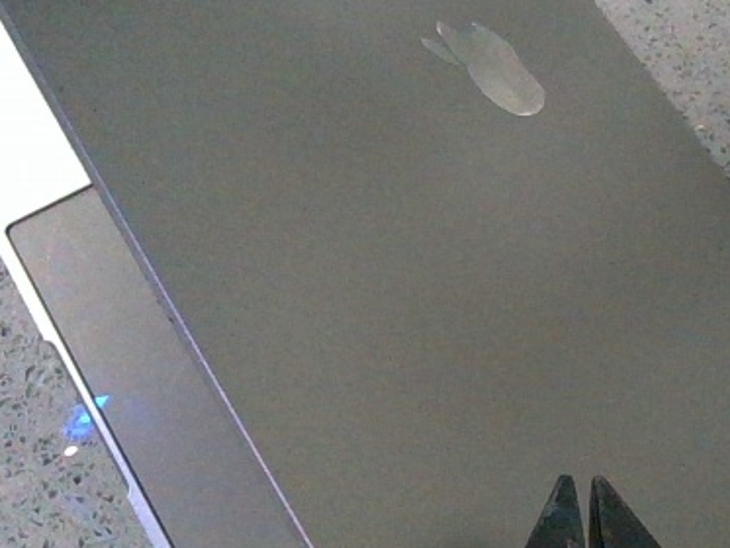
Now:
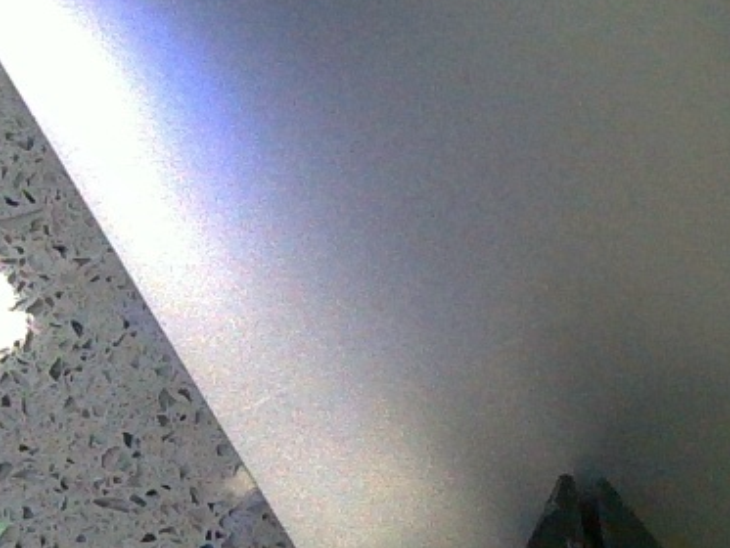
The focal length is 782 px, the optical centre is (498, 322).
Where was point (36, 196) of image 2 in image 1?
[113, 531]
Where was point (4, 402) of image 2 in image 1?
out of view
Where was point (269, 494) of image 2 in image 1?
out of view
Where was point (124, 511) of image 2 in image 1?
out of view
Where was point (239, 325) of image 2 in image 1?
out of view
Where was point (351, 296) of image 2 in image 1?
out of view
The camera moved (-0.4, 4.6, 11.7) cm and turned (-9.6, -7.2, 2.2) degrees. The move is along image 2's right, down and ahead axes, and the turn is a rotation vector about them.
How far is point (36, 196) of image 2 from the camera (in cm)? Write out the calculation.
Same point in image 1: (113, 531)
Lens distortion: small
With the camera's turn undone = (113, 531) rotated by (9.6, 7.2, -2.2) degrees = (243, 400)
Shift in x = 243 - 36 = 207 px
Pixels from centre = 243 - 498 = -255 px
Depth = (focal length * move right - pixels from centre * move ahead) / shift = (782 * (-0.4) - (-255) * 11.7) / 207 = (-312.8 - (-2983.5)) / 207 = 2670.7 / 207 = 12.9 cm
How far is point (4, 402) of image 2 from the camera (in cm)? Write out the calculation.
Same point in image 1: out of view, so can't triangulate
Depth ≈ 12.7 cm
